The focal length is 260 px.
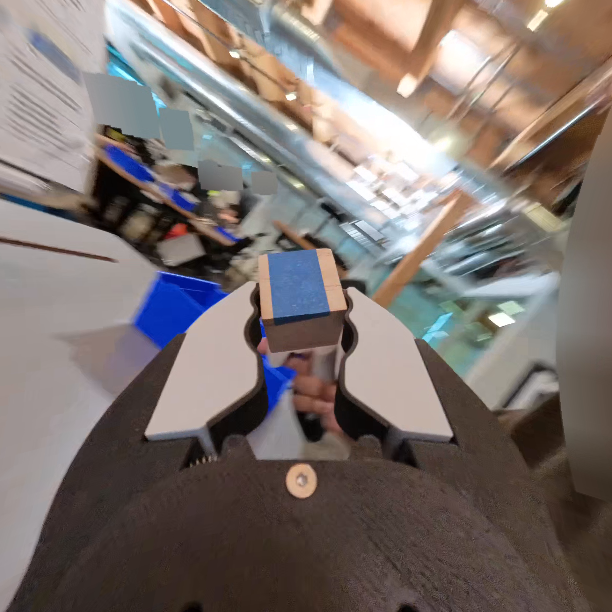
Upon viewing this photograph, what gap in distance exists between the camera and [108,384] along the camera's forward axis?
303 mm

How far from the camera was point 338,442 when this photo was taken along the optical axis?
0.51m

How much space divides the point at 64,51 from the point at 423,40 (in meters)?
2.91

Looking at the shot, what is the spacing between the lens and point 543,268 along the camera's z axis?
2469 mm

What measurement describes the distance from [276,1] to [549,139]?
2602 mm

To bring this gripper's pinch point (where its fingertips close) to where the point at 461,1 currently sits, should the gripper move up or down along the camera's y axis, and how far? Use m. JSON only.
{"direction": "up", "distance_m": 2.383}

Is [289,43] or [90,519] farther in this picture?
[289,43]

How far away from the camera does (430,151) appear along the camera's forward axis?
2.42 m

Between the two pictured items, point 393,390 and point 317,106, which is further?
point 317,106

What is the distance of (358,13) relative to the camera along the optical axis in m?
2.66

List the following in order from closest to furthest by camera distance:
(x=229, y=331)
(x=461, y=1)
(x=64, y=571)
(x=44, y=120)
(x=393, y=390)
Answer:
(x=64, y=571) < (x=393, y=390) < (x=229, y=331) < (x=44, y=120) < (x=461, y=1)

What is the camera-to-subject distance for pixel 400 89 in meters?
2.36

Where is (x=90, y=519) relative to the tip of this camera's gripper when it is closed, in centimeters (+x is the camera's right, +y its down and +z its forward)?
(-3.9, 4.9, -9.7)

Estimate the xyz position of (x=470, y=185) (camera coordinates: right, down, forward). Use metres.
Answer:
(1.597, -1.167, 2.491)

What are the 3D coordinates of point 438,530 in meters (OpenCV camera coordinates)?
(0.023, 0.038, 0.044)

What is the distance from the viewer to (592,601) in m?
0.17

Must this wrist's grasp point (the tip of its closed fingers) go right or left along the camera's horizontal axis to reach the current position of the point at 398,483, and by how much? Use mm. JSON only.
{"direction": "right", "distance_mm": 19}

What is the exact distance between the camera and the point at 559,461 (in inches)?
9.65

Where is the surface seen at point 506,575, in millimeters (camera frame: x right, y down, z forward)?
(31, 41, 39)

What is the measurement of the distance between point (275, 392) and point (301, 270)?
31.6cm

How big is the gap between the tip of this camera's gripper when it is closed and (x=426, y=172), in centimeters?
325.7

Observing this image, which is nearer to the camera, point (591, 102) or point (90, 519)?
point (90, 519)

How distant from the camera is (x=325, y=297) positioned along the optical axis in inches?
4.48

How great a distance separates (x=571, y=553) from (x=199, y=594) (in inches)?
12.05

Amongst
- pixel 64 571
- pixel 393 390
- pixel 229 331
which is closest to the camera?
pixel 64 571

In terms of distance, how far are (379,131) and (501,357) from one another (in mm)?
2676

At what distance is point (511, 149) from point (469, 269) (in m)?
1.61
